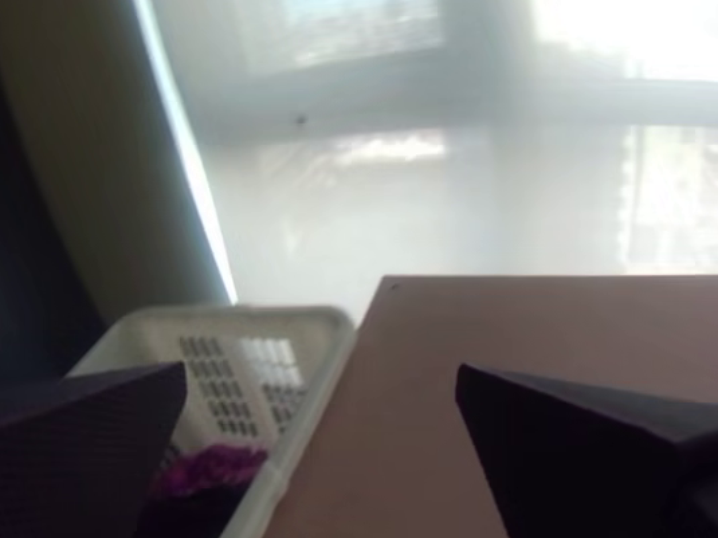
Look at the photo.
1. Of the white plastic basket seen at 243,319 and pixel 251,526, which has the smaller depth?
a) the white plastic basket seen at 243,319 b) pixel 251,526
b
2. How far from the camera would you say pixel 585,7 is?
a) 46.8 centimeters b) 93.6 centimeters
a
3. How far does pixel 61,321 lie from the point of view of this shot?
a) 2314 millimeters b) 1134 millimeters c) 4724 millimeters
b
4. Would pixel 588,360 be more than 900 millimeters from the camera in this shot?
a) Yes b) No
b
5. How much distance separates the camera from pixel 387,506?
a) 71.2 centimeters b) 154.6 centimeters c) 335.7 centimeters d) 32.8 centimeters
d
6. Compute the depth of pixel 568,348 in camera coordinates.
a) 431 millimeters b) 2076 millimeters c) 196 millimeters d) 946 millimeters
a
